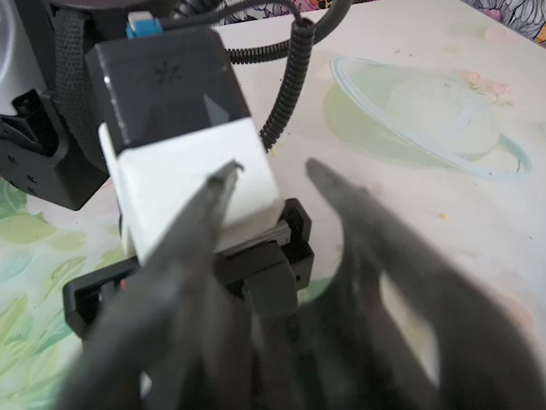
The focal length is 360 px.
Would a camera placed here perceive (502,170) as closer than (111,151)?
No

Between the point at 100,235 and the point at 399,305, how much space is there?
246 millimetres

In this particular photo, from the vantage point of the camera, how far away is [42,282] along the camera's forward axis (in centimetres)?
28.4

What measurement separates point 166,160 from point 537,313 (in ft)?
0.93

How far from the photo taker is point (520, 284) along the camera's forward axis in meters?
0.26

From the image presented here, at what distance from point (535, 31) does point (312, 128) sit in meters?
0.43

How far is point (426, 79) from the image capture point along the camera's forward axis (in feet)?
1.49

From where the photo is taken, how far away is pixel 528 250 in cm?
28.2

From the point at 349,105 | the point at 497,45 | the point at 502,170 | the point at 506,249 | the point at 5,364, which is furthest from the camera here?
the point at 497,45

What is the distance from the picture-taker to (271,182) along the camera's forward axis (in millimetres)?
82

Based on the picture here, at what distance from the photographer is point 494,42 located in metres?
0.51

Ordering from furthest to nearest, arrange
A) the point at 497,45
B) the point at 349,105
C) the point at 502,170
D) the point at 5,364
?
the point at 497,45
the point at 349,105
the point at 502,170
the point at 5,364

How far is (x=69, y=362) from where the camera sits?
24.5cm

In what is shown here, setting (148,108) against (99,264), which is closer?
(148,108)

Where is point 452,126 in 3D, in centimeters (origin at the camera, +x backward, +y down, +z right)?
(-39.1, -8.2, 19.9)

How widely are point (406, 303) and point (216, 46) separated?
0.756 ft

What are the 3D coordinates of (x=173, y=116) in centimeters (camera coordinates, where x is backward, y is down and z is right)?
(-7.4, -1.7, -2.1)

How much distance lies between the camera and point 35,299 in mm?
274

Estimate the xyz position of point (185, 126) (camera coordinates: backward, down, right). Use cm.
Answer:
(-7.4, -1.5, -1.8)

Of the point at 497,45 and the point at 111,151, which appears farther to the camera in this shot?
the point at 497,45

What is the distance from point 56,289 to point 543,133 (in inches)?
19.12

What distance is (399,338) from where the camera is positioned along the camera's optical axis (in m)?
0.24

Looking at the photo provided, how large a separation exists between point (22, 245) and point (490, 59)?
1.923 feet
